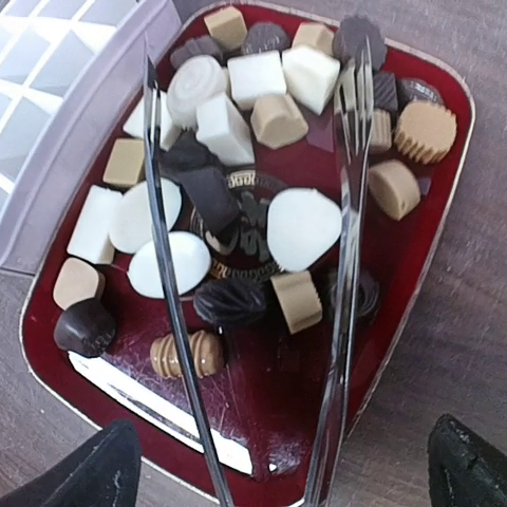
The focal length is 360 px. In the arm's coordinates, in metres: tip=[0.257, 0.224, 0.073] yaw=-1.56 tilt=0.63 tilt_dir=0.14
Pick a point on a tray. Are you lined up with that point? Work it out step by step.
Tray: pixel (263, 404)
Where the gripper would land if lowered vertically: (295, 400)
Gap right in the image ~ -0.015 m
Gap up in the image ~ -0.002 m
Image right, in the arm's axes = (cos(yaw), sin(yaw)) = (cos(-1.56), sin(-1.56)) = (0.011, -1.000)
Image up, in the arm's axes = (-sin(yaw), cos(yaw)) = (1.000, 0.011)
Move = gap right * image right + gap up * image up = -0.015 * (0.011, -1.000) + (-0.002) * (1.000, 0.011) = (-0.002, 0.015) m
Goal = tip + move = (0.257, 0.224) + (-0.002, 0.015) = (0.255, 0.239) m
Distance to move = sqrt((-0.002)**2 + 0.015**2) = 0.015 m
Lined up (within 0.02 m)? 0.015 < 0.02, so yes
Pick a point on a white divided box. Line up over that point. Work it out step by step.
White divided box: pixel (4, 94)
Where the gripper would land if lowered vertically: (295, 400)
Gap right in the image ~ -0.163 m
Gap up in the image ~ 0.162 m
Image right, in the arm's axes = (cos(yaw), sin(yaw)) = (cos(-1.56), sin(-1.56)) = (0.011, -1.000)
Image up, in the arm's axes = (-sin(yaw), cos(yaw)) = (1.000, 0.011)
Move = gap right * image right + gap up * image up = -0.163 * (0.011, -1.000) + 0.162 * (1.000, 0.011) = (0.160, 0.165) m
Goal = tip + move = (0.257, 0.224) + (0.160, 0.165) = (0.417, 0.389) m
Distance to move = sqrt(0.160**2 + 0.165**2) = 0.230 m
Lined up before the move (within 0.02 m)? 0.230 >= 0.02, so no
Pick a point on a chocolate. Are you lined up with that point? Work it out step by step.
Chocolate: pixel (85, 332)
Where the gripper would land if lowered vertically: (295, 400)
Gap right in the image ~ -0.089 m
Gap up in the image ~ 0.030 m
Image right, in the arm's axes = (cos(yaw), sin(yaw)) = (cos(-1.56), sin(-1.56)) = (0.011, -1.000)
Image up, in the arm's axes = (-sin(yaw), cos(yaw)) = (1.000, 0.011)
Move = gap right * image right + gap up * image up = -0.089 * (0.011, -1.000) + 0.030 * (1.000, 0.011) = (0.029, 0.089) m
Goal = tip + move = (0.257, 0.224) + (0.029, 0.089) = (0.286, 0.313) m
Distance to move = sqrt(0.029**2 + 0.089**2) = 0.094 m
Lined up (within 0.02 m)? 0.094 >= 0.02, so no
